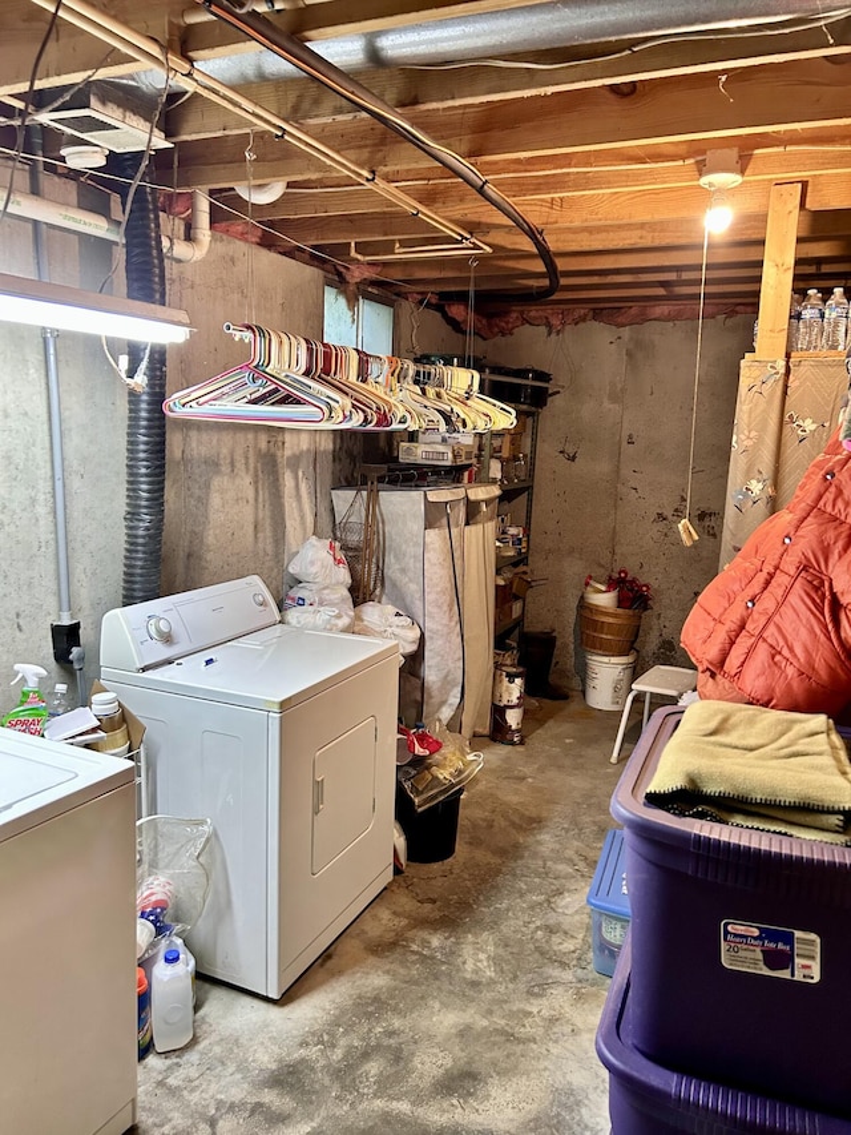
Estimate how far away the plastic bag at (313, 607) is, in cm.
345.3
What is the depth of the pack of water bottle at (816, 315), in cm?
274.8
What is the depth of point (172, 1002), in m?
2.139
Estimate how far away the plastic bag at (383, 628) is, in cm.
369.7
